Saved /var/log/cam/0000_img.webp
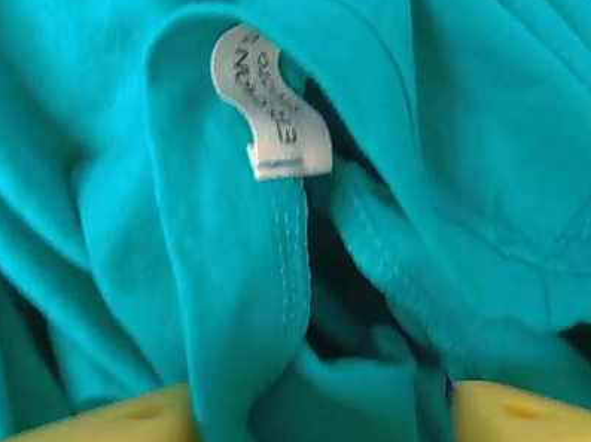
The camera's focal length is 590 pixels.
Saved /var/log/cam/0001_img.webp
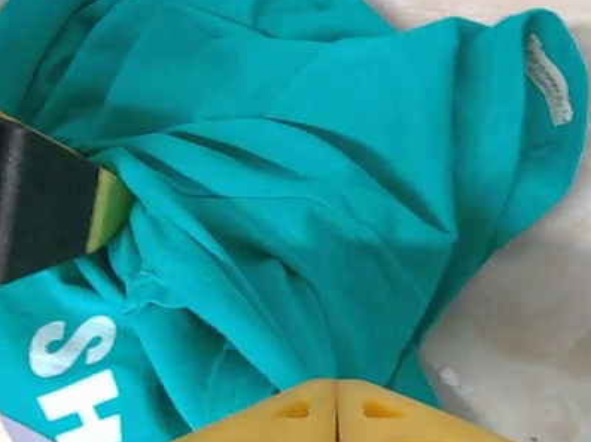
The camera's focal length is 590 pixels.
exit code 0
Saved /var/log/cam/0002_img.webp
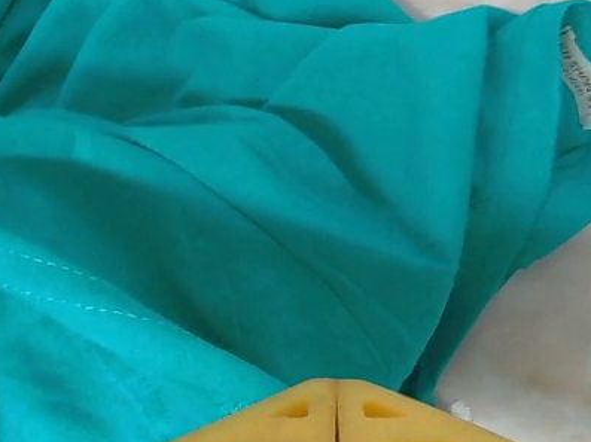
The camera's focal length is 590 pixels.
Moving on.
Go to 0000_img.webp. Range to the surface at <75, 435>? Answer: 7.5 centimetres
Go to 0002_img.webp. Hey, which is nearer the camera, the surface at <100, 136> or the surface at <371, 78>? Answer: the surface at <100, 136>
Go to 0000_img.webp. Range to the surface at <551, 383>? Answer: 10.5 centimetres
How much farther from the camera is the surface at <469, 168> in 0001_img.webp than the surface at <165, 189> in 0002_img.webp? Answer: 6.7 centimetres
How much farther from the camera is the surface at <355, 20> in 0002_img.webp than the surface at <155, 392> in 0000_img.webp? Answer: 15.4 centimetres
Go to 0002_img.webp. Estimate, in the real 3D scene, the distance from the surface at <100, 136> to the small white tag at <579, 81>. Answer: 17.3 centimetres
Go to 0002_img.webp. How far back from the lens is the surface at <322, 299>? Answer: 17.3 centimetres
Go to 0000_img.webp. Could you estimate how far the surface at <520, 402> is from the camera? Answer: 8.1 centimetres
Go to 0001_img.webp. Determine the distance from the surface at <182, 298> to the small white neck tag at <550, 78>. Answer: 17.3 centimetres
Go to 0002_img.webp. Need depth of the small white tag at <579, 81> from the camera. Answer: 21.5 centimetres
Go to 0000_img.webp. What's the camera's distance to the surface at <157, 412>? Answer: 8.2 centimetres
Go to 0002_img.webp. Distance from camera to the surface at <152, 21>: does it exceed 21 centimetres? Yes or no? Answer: yes
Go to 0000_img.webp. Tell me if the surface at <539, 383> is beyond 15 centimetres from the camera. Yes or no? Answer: no
